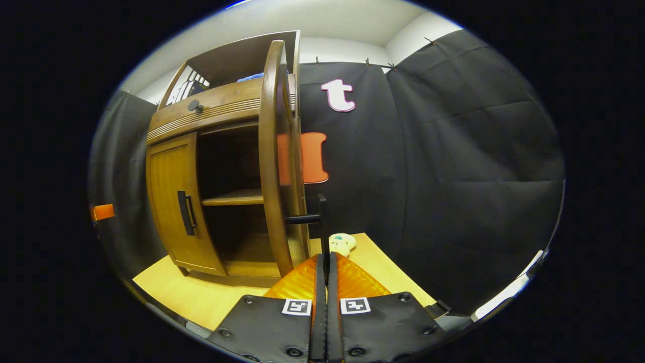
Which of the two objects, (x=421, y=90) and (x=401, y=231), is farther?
(x=401, y=231)

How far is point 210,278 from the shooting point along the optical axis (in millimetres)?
426

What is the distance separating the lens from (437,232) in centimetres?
67.4

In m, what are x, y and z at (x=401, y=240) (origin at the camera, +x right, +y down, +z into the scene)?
(0.512, 0.408, 0.911)

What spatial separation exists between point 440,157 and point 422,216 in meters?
0.384

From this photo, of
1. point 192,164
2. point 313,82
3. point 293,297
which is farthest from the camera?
point 313,82

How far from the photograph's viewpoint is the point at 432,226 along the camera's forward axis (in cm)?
71.0

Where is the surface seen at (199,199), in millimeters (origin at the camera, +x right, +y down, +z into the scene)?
(-345, 47, 352)

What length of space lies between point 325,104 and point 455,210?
982 mm

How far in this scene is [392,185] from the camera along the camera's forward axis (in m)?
0.907

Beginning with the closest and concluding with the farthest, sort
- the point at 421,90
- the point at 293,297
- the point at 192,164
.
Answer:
1. the point at 293,297
2. the point at 192,164
3. the point at 421,90

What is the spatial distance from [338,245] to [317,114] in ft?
2.677

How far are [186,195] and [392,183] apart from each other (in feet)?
3.220

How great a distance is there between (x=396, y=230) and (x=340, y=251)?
18.27 inches

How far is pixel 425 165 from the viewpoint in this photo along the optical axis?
0.751m

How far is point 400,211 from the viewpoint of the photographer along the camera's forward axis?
2.977ft

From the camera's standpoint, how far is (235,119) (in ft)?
1.077

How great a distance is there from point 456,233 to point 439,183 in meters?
0.307

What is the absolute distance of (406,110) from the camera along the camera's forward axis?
2.655 feet

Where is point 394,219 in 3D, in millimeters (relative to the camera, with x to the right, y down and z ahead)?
(443, 239, 915)

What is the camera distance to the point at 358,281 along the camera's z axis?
8.5 centimetres

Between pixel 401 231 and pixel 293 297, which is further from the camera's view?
pixel 401 231

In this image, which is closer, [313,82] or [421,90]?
[421,90]
